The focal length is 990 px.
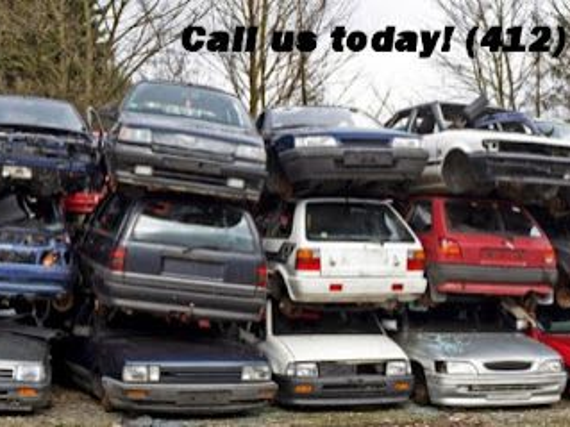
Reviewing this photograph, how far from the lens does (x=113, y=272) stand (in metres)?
10.1

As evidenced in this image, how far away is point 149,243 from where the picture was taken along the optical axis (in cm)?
1028

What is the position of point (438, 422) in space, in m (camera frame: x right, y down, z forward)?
(1.65, 2.25, 10.67)

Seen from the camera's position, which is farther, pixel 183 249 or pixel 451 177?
pixel 451 177

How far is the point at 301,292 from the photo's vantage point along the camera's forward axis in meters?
11.3

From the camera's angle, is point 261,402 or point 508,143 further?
point 508,143

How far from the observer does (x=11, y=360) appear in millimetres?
9854

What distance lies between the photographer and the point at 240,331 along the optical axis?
11.7 meters

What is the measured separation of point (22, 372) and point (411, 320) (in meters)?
4.92

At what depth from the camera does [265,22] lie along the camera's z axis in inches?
905

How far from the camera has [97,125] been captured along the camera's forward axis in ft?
41.8

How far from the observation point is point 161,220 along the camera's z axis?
10.5 m

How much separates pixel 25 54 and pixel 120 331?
1243cm

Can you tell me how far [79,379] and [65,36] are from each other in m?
11.7

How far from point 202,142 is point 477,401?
428 cm

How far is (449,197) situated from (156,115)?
13.2ft

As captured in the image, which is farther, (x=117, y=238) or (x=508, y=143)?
(x=508, y=143)

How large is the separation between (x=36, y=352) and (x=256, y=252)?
250cm

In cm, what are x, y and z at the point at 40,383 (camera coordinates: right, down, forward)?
(-245, 170, 990)

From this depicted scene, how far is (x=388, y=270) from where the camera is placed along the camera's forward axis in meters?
11.5

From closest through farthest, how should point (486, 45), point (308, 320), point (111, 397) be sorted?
point (111, 397) < point (308, 320) < point (486, 45)

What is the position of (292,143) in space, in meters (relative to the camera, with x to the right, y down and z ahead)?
(0.08, -0.83, 11.84)

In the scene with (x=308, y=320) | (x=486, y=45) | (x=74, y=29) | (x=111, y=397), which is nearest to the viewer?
(x=111, y=397)
